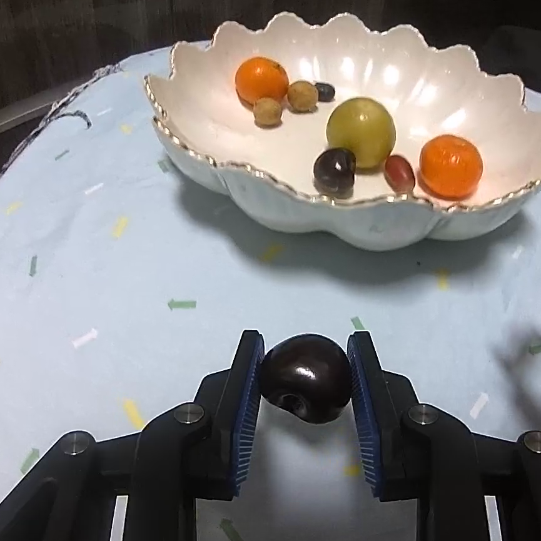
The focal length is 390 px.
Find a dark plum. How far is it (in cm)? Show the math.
Location: (304, 376)
Opposite edges: (289, 411), (328, 338)
Span in pixels = √((328 - 289)² + (411 - 338)²) = 83 px
True span ≈ 2.4 cm
Distance = focal length · true span / span in pixels = 390 · 2.4 / 83 = 11.3 cm
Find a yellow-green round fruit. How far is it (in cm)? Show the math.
Location: (359, 125)
Opposite edges: (334, 109), (390, 152)
Span in pixels = √((390 - 334)² + (152 - 109)²) = 71 px
True span ≈ 4.6 cm
Distance = focal length · true span / span in pixels = 390 · 4.6 / 71 = 25.3 cm
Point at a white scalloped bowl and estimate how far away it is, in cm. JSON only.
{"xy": [433, 91], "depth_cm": 31.5}
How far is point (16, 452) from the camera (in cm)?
12.1
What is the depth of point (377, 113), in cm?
23.7
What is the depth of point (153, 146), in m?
0.27
